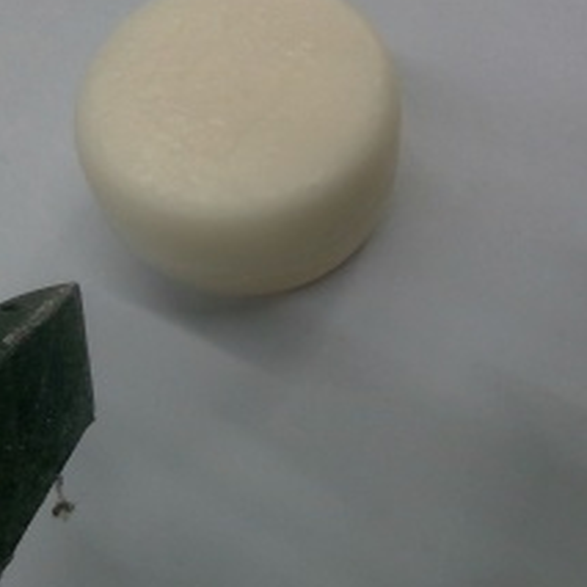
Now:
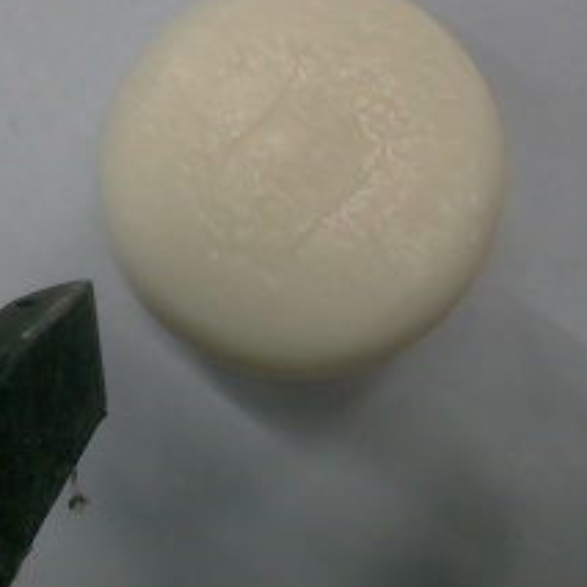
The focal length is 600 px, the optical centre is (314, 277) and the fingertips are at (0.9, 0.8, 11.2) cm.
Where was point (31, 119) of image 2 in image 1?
[18, 153]
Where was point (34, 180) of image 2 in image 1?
[22, 197]
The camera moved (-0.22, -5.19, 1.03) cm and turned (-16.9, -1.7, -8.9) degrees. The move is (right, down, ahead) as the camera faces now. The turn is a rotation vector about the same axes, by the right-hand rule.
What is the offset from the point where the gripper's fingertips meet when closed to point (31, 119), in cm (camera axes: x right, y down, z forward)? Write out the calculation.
Same point in image 1: (18, 153)
Lens distortion: small
With the camera's turn undone = (18, 153) rotated by (16.9, 1.7, 8.9) degrees = (44, -97)
Shift in y = -97 - 119 = -216 px
Pixels from centre = -97 - 277 = -374 px
Depth = (focal length · move down - pixels from centre · move ahead) / shift = (600 · (-5.19) - (-374) · 1.03) / (-216) = (-3114 - (-385.22)) / (-216) = -2728.78 / (-216) = 12.6 cm
Right of the camera = (x - centre x) · depth / focal length = (31 - 314) · 12.6 / 600 = -5.9 cm
Down from the camera = (y - centre y) · depth / focal length = (119 - 277) · 12.6 / 600 = -3.3 cm
From the fingertips = (right, down, depth) - fingertips = (-5.9, -3.3, 12.6) - (0.9, 0.8, 11.2) = (-6.8, -4.1, 1.4) cm
Between the fingers? no
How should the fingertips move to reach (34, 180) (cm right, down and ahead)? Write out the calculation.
Same point in image 1: (22, 197)
Lens distortion: small
With the camera's turn undone = (22, 197) rotated by (16.9, 1.7, 8.9) degrees = (47, -42)
Shift in y = -42 - 180 = -222 px
Pixels from centre = -42 - 277 = -319 px
Depth = (focal length · move down - pixels from centre · move ahead) / shift = (600 · (-5.19) - (-319) · 1.03) / (-222) = (-3114 - (-328.57)) / (-222) = -2785.43 / (-222) = 12.5 cm
Right of the camera = (x - centre x) · depth / focal length = (34 - 314) · 12.5 / 600 = -5.8 cm
Down from the camera = (y - centre y) · depth / focal length = (180 - 277) · 12.5 / 600 = -2.0 cm
From the fingertips = (right, down, depth) - fingertips = (-5.8, -2.0, 12.5) - (0.9, 0.8, 11.2) = (-6.7, -2.8, 1.3) cm
Between the fingers? no
